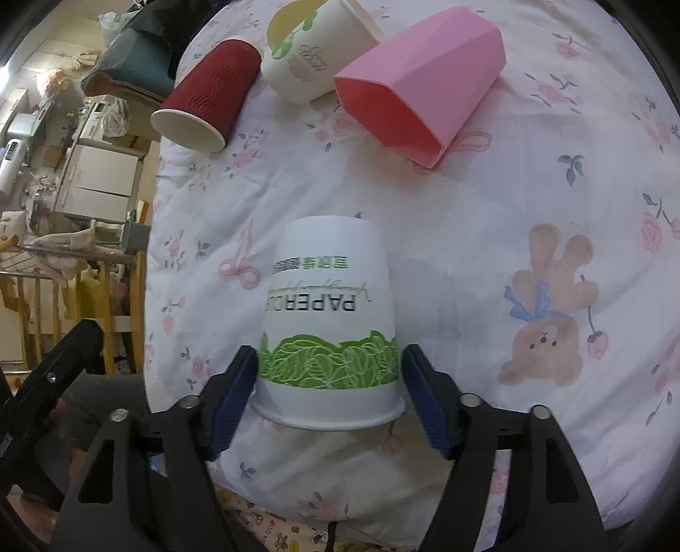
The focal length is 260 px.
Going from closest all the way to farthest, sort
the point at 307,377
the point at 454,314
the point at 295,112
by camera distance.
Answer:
the point at 307,377
the point at 454,314
the point at 295,112

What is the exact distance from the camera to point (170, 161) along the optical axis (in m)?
0.266

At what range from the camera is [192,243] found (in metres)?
0.230

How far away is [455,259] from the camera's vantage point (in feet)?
0.382

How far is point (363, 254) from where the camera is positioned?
10.3cm

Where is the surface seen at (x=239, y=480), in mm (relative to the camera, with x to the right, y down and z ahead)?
(-74, 163, 161)

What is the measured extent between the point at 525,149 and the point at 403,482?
7.44 inches

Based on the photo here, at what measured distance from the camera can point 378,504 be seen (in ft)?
0.353

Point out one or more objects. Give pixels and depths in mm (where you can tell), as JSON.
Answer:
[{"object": "flowered bedsheet", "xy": [489, 238], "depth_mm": 108}, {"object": "green leaf band", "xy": [329, 364]}]

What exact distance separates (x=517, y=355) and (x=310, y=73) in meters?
0.197

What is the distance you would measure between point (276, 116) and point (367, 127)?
104 millimetres

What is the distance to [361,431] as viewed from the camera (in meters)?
0.130

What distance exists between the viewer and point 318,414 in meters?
0.082

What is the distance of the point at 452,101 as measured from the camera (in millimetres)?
84

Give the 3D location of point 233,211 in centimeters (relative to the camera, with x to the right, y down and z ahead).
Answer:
(-8.1, -6.0, 20.3)

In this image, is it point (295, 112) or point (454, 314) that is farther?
point (295, 112)

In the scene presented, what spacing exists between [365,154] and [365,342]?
0.379 feet

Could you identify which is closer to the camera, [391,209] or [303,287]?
[303,287]
